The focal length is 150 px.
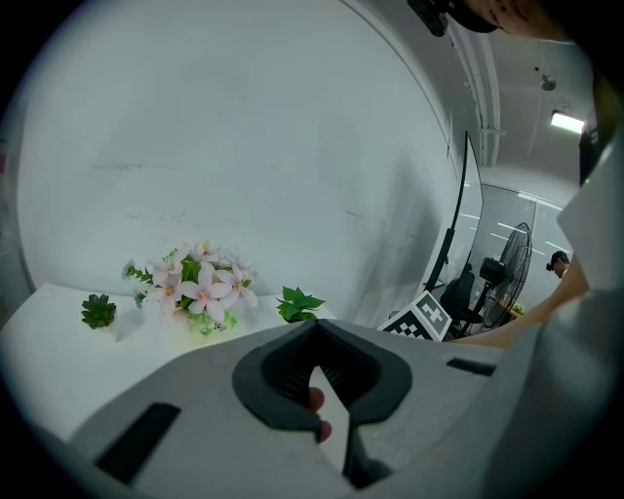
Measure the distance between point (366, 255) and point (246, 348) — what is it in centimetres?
73.1

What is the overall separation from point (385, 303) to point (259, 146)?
132.5 cm

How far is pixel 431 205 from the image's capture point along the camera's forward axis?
108.0cm

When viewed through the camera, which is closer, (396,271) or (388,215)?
(388,215)

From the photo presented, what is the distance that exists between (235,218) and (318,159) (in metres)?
0.314

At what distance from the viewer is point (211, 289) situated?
0.173 m

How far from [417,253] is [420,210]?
44.5cm

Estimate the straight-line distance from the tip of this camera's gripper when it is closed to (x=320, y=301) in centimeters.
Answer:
22.9

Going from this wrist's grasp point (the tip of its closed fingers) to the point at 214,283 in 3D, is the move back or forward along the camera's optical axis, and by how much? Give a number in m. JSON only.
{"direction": "forward", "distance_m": 0.067}

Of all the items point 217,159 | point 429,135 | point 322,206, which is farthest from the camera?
point 429,135

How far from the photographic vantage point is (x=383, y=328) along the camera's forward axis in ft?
0.601

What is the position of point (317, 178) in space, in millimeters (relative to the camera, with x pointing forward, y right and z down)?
(453, 12, -228)

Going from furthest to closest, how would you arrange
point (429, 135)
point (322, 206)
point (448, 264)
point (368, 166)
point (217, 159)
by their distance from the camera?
point (429, 135)
point (448, 264)
point (368, 166)
point (322, 206)
point (217, 159)

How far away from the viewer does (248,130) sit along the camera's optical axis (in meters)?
0.301

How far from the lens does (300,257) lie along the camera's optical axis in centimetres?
51.6

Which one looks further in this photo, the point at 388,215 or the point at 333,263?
the point at 388,215

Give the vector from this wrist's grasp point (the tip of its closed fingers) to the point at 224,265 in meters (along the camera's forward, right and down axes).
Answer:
(0.139, -0.173, -0.022)

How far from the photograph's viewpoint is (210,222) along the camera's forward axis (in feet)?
1.081

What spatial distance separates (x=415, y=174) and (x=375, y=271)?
0.688 meters

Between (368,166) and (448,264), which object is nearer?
(368,166)

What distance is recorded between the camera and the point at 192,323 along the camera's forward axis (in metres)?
0.178

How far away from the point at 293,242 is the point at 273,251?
0.075 metres

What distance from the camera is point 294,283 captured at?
53.7 centimetres

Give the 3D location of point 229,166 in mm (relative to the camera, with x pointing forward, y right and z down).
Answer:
(312, -211, -208)

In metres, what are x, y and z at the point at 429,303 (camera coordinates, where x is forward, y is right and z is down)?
(0.177, 0.171, 0.081)

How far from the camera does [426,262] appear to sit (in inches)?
58.70

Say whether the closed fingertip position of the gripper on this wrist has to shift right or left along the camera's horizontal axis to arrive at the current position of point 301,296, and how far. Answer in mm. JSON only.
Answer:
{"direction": "left", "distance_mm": 36}
